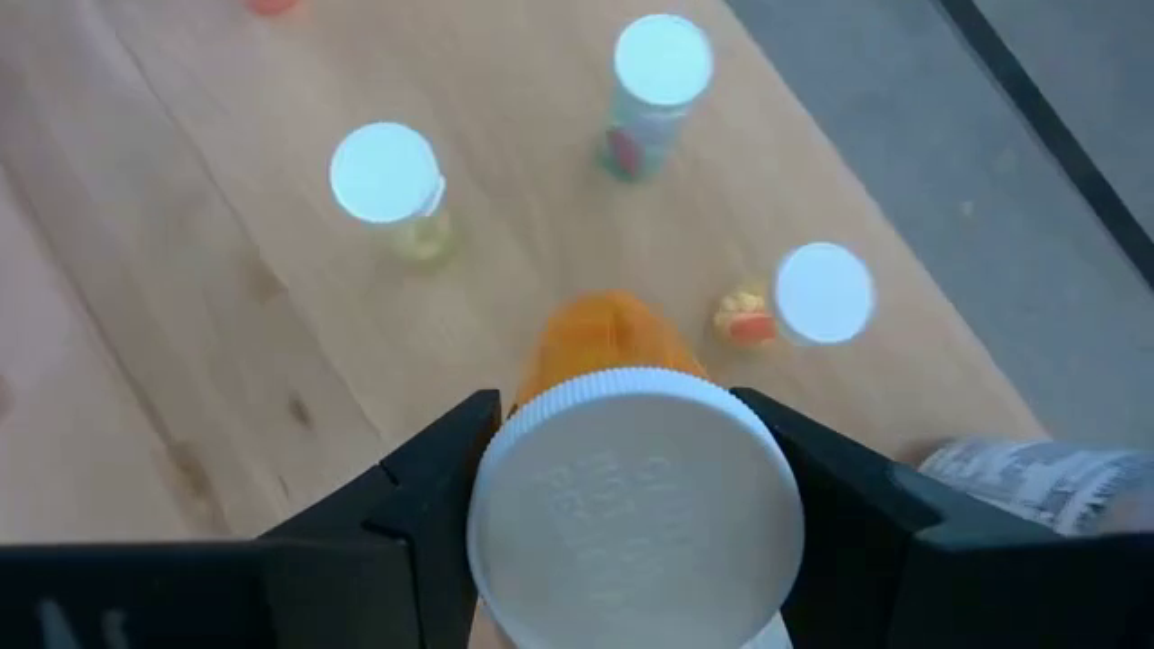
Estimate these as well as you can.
Question: Would you mind estimating how wide the vial at (386, 179) is in cm?
Answer: Somewhere near 2 centimeters.

Question: closer to camera: the vial at (386, 179) or the white cap at (635, 512)?
Answer: Closer: the white cap

Question: What distance is there between the vial at (386, 179) and the white cap at (635, 512) in cm?
Answer: About 10 centimeters, straight-line.

